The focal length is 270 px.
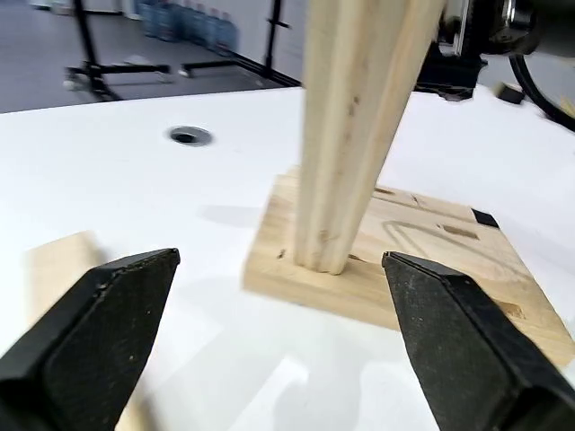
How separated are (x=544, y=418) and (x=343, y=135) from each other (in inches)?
4.22

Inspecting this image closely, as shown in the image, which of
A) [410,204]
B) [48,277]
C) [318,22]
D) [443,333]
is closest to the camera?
[443,333]

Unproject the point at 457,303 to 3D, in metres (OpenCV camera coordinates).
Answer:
(0.038, 0.016, 0.062)

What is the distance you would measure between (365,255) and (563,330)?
14.5cm

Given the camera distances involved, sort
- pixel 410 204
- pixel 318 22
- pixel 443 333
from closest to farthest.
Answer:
pixel 443 333 < pixel 318 22 < pixel 410 204

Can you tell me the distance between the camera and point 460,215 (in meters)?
0.280

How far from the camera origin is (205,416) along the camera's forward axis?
0.141 meters

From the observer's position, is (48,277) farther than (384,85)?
Yes

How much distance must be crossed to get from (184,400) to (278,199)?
0.523ft

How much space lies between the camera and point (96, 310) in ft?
0.189

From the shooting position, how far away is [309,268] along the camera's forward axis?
190mm

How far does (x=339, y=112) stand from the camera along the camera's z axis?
0.112 metres

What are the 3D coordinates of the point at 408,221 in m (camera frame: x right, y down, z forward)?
(0.115, -0.013, 0.259)

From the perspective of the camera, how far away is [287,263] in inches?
7.48

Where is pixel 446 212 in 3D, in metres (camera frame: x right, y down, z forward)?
(0.164, -0.023, 0.283)

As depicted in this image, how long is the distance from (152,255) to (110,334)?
1.09 inches

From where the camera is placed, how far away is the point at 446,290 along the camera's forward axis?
0.066m

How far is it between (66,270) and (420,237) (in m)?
0.262

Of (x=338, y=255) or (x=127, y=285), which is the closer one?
(x=127, y=285)

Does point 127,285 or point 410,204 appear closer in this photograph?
point 127,285

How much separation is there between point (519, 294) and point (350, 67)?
215 mm

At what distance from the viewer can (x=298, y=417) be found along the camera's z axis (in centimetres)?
14.8

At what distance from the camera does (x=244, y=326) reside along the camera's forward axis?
176 mm
